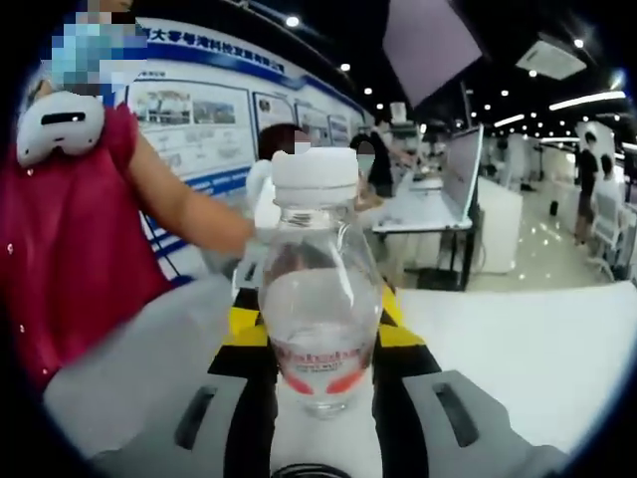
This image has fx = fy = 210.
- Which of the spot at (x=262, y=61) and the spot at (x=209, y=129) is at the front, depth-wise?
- the spot at (x=209, y=129)
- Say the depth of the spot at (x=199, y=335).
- 23.6 centimetres
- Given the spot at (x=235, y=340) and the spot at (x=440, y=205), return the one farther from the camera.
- the spot at (x=440, y=205)
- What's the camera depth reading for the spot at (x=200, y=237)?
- 33.0 centimetres
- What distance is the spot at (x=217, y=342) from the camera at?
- 24.8 centimetres
